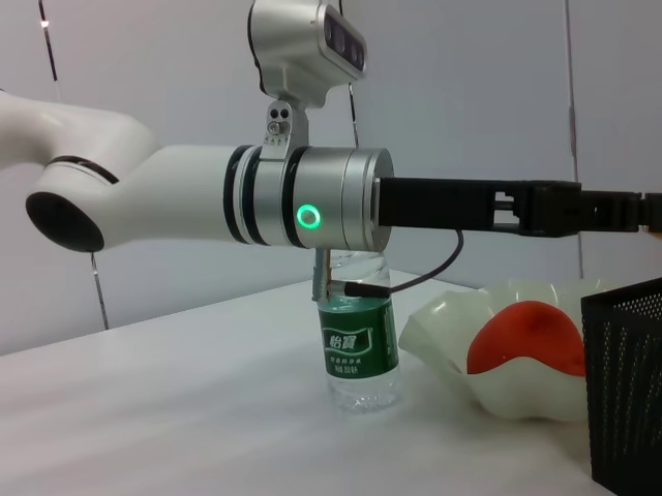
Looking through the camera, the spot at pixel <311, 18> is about 337 millimeters away.
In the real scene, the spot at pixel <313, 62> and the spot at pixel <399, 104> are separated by 519 millimeters, point to point.
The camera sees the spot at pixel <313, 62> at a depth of 352 millimeters.
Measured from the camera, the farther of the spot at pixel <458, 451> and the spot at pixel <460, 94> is the spot at pixel <460, 94>.
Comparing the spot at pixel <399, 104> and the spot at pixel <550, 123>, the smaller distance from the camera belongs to the spot at pixel <550, 123>.
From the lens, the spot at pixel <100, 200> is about 387 millimeters away.
